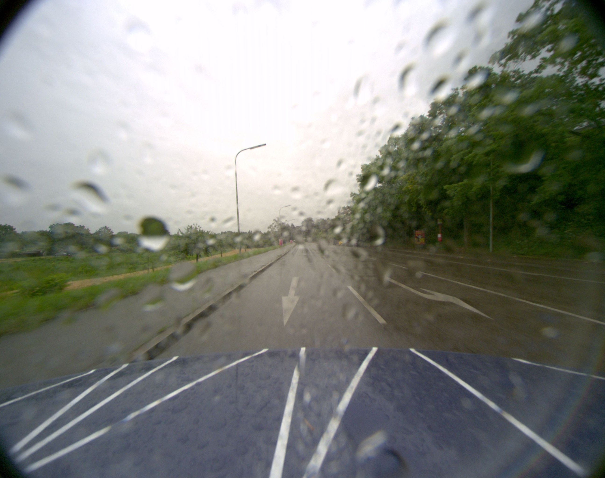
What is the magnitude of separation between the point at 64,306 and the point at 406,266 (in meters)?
12.6

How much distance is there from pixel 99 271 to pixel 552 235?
48916 millimetres

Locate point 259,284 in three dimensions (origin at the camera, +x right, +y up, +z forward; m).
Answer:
(-1.67, -1.63, 8.06)

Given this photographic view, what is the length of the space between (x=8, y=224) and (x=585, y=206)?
139m

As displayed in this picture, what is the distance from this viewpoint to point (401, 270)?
1029cm

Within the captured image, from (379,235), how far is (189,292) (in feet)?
129

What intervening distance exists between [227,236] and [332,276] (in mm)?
40282

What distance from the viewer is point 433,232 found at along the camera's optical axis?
27.6 m

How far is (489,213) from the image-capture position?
18403 mm

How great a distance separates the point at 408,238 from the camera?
30689 mm

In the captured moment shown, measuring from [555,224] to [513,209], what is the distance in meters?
2.71

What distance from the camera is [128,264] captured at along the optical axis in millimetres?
40105

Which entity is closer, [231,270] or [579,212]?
[231,270]

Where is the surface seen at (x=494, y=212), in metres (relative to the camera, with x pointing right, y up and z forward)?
(16.12, 2.46, 18.00)

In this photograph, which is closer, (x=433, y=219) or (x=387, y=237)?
(x=433, y=219)

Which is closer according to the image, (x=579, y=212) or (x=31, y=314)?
(x=31, y=314)

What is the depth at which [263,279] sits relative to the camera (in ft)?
29.6

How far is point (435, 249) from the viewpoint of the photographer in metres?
22.6

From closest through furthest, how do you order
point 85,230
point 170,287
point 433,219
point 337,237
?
point 170,287 → point 433,219 → point 337,237 → point 85,230

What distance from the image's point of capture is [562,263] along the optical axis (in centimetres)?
1102

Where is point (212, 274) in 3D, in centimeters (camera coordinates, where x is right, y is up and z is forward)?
(-404, -148, 939)

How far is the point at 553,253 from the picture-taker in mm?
12682

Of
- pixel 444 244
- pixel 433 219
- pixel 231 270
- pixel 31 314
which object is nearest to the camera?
pixel 31 314
